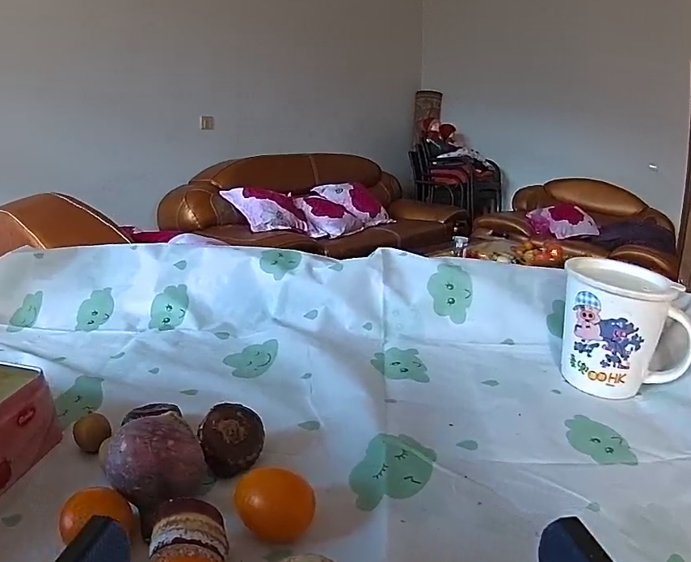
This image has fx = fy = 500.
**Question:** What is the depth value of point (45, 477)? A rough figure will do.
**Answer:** Approx. 24 cm.

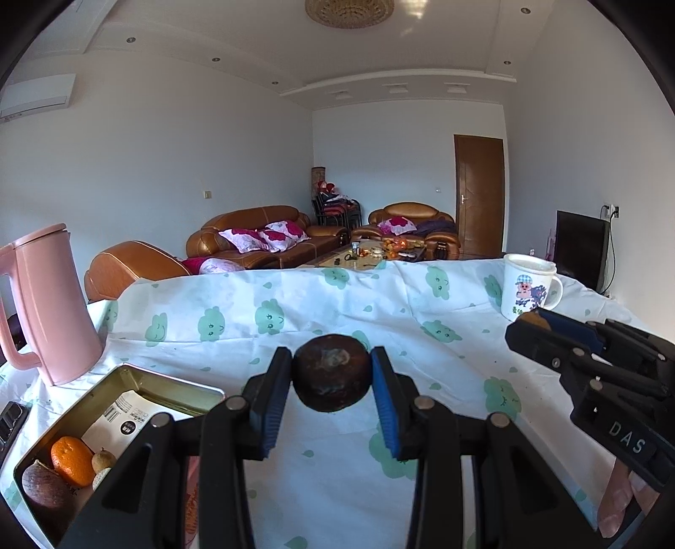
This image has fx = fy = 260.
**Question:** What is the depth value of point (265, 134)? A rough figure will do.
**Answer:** Approx. 324 cm.

